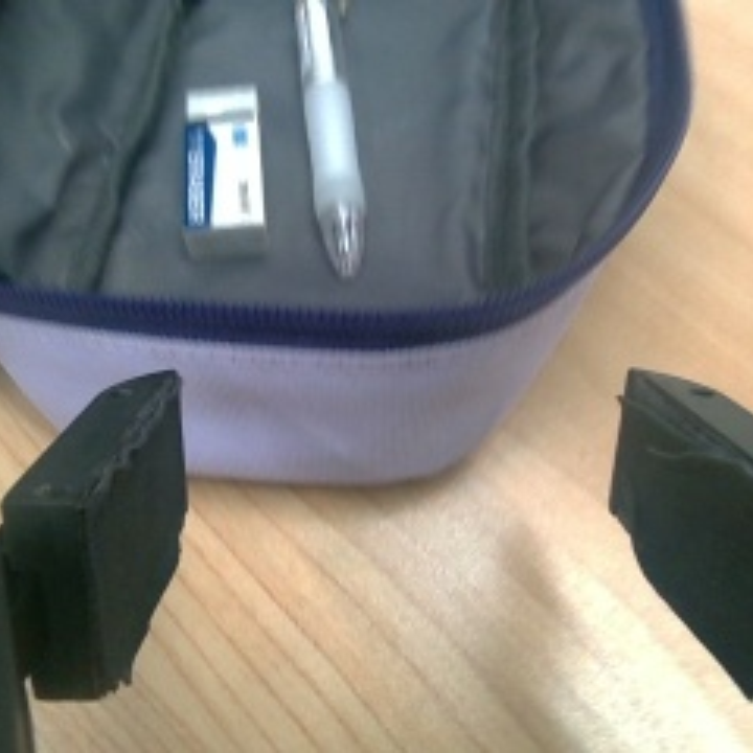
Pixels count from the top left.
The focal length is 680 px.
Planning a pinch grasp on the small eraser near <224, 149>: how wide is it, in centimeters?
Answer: ~1.7 cm
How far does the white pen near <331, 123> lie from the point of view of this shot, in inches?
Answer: ~6.3 in
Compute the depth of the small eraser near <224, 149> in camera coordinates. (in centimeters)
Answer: ~15.6 cm
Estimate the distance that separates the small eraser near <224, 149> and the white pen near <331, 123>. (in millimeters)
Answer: ~26 mm
